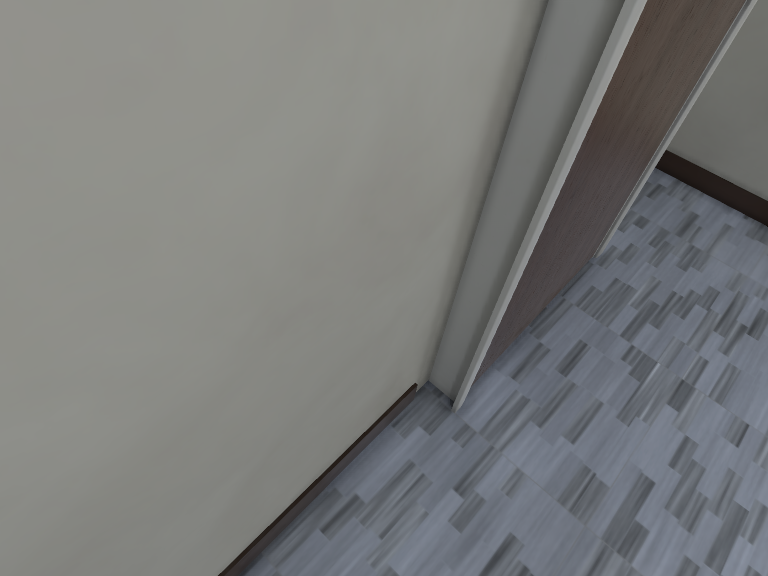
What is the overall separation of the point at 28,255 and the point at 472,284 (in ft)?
2.954

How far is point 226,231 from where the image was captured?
48.7cm

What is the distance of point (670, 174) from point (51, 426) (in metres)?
2.423

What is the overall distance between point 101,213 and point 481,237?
2.543 ft

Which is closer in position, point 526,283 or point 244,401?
point 244,401

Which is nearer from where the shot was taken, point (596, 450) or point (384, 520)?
point (384, 520)

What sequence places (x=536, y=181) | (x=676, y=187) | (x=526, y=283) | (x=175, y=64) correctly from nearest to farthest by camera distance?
(x=175, y=64), (x=536, y=181), (x=526, y=283), (x=676, y=187)

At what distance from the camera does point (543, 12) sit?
71.0 centimetres

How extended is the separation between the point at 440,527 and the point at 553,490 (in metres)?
0.320

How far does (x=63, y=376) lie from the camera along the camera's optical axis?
17.30 inches

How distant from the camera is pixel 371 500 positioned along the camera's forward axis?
1306 millimetres

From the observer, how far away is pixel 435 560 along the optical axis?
48.56 inches

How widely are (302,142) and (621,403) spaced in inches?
54.57

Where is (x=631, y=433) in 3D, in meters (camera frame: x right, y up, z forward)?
(0.703, -0.414, 1.479)

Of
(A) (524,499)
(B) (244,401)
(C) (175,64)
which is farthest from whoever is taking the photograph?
(A) (524,499)

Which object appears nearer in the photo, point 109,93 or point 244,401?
point 109,93

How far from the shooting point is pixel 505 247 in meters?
1.007

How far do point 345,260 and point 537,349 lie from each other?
43.15 inches

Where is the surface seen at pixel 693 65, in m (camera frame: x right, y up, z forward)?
(0.703, 0.505, 1.182)

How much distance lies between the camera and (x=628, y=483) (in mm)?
1388

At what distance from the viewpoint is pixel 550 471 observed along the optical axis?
1.391 metres

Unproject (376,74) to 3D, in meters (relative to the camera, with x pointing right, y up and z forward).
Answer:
(-0.007, 0.212, 0.517)

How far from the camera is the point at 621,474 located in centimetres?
140.2
